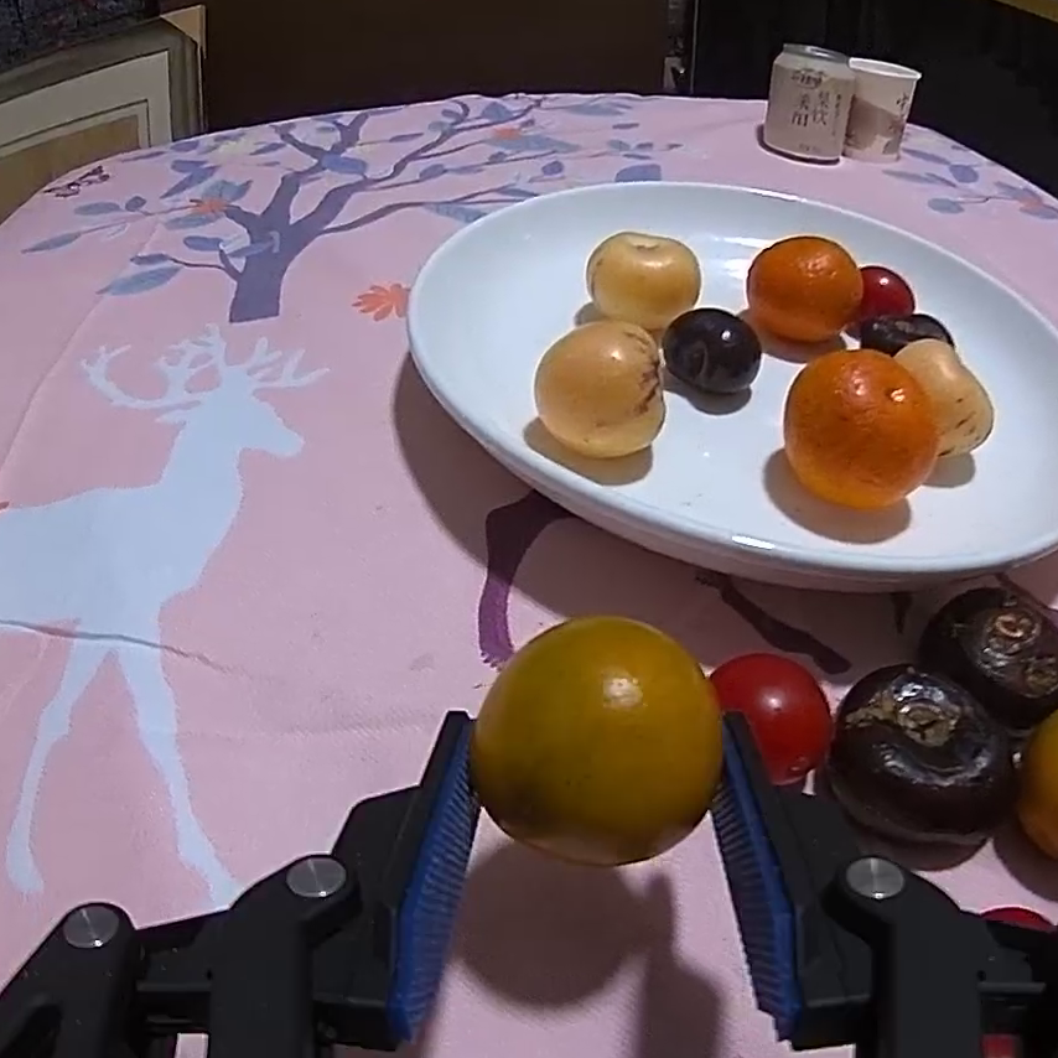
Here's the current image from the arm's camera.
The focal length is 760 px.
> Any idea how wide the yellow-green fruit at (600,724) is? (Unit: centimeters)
3.5
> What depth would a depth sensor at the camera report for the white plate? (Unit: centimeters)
22.2
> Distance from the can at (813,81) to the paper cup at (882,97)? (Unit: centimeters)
7.2
